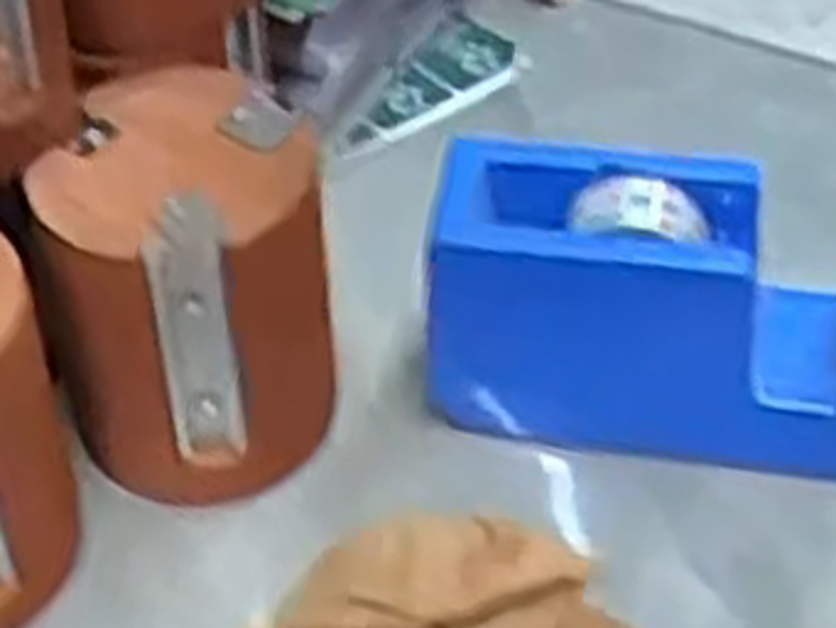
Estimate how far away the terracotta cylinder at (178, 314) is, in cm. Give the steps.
Opposite edges: (184, 65), (184, 507)
Actual size ≈ 12.5 cm
Apparent size = 507 - 65 = 442 px
Focal length ≈ 1810 px
Distance = focal length * actual size / apparent size = 1810 * 12.5 / 442 = 51.2 cm
